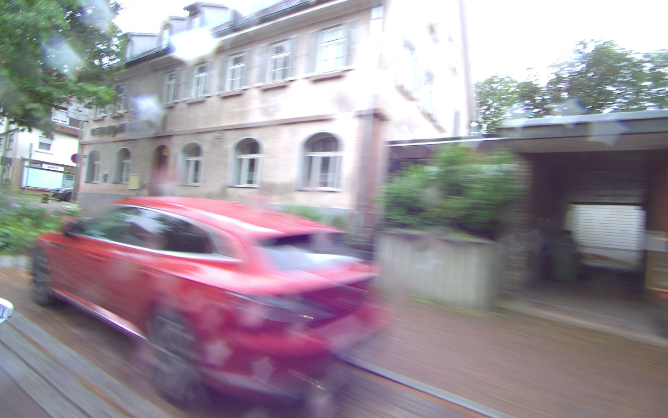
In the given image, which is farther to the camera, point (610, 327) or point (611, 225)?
point (611, 225)

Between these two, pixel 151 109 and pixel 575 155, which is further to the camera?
pixel 151 109

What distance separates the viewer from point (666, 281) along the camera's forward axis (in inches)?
231

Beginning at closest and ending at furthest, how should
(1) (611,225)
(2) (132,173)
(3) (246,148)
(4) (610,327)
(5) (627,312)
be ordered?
(4) (610,327) → (5) (627,312) → (3) (246,148) → (1) (611,225) → (2) (132,173)

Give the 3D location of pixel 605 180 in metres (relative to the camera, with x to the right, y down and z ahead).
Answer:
(7.39, -1.00, 9.39)

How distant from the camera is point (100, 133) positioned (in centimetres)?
1839

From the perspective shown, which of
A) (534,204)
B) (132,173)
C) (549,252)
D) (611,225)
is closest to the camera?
(534,204)

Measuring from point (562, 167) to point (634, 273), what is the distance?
5.63 meters

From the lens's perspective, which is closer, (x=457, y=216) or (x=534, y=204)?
(x=457, y=216)

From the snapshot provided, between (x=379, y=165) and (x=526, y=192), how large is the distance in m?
3.83

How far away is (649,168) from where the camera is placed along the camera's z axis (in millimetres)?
7637

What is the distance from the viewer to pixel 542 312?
20.9ft

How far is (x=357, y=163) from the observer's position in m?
9.73

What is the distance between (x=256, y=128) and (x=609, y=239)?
15.4 m

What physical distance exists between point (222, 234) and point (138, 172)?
1597cm

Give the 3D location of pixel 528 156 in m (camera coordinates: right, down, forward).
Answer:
(4.15, -1.27, 7.37)

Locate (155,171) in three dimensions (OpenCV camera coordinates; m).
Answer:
(-8.15, -2.04, 15.53)

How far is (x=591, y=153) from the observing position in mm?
6950

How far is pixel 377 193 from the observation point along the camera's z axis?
32.2 feet

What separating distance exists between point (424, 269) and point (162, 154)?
13588 mm

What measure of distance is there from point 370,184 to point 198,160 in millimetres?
8306

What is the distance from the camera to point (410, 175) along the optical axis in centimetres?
823

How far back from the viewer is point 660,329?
19.1 ft
